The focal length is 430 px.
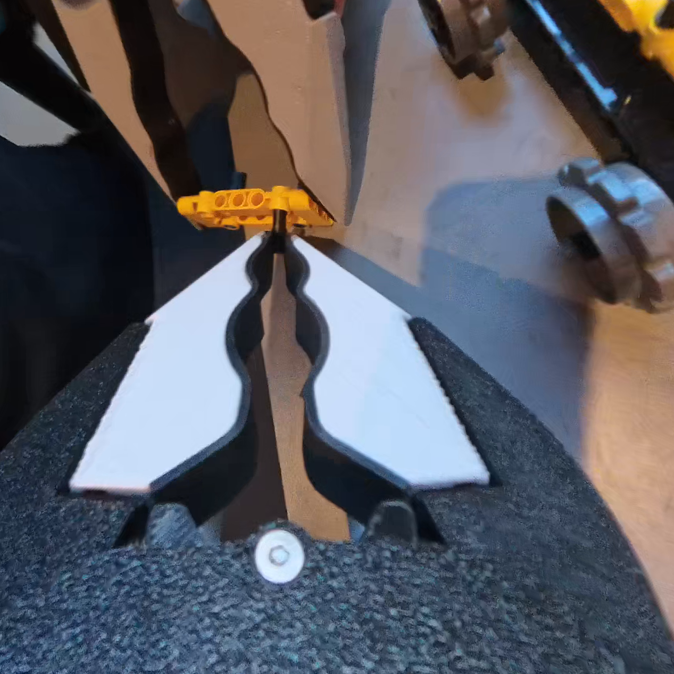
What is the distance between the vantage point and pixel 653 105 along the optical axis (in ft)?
0.339

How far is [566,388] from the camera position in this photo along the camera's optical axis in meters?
0.132

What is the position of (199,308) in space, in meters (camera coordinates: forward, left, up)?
(0.096, 0.033, 0.007)

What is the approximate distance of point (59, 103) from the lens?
40.0cm

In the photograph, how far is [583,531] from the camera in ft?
0.220

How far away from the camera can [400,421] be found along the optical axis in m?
0.078

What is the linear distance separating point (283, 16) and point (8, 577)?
0.123 m

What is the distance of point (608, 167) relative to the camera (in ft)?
0.334

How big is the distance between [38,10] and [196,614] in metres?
0.172

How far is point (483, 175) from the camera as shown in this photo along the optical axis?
0.455 feet

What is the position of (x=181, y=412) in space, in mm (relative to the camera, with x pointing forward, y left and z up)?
(74, 28, -13)

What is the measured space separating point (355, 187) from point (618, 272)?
8.7 centimetres

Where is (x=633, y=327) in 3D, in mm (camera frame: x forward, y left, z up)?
(126, -77, 4)

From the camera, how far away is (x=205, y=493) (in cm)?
7.0

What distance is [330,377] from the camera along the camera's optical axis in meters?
0.084
